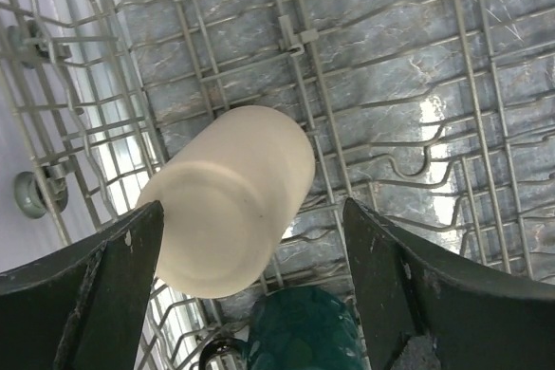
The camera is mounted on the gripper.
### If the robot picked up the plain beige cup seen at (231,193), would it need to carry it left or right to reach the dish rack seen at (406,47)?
right

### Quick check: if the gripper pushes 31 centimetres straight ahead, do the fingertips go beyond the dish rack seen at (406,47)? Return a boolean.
true

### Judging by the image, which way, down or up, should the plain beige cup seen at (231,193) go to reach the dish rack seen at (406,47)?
up

